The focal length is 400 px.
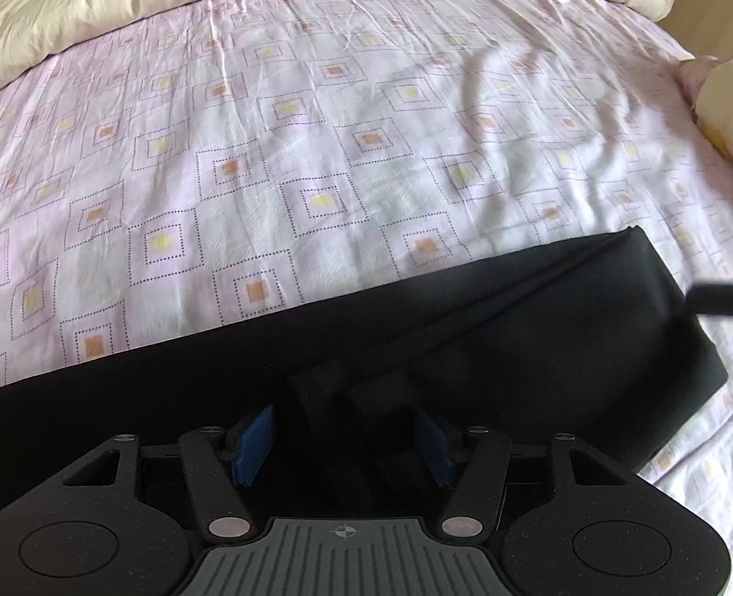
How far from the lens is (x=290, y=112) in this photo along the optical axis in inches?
9.25

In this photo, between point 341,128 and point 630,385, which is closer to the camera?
point 630,385

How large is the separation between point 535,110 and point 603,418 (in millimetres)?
234

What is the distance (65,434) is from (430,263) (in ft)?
0.64

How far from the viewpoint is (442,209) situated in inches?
8.36

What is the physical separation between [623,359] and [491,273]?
9.0cm

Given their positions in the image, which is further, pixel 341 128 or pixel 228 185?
pixel 341 128

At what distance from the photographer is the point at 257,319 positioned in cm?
16.6

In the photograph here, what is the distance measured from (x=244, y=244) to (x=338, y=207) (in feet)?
0.17

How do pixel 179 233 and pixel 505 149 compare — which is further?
pixel 505 149

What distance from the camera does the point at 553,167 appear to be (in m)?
0.24

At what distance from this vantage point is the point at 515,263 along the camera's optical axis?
193mm

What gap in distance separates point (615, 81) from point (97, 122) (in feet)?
1.62

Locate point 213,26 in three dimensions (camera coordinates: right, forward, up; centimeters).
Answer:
(-13.9, 28.7, 26.1)

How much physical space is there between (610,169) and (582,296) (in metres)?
0.14

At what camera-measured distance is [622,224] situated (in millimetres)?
228

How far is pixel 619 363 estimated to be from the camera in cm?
17.8

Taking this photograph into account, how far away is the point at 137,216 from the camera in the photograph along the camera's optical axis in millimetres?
189

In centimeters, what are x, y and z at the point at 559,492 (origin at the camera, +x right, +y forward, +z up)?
(4.0, 6.5, -3.8)

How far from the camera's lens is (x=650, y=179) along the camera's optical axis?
25.5cm

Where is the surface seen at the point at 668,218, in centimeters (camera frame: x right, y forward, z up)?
(24.0, 24.0, 6.7)
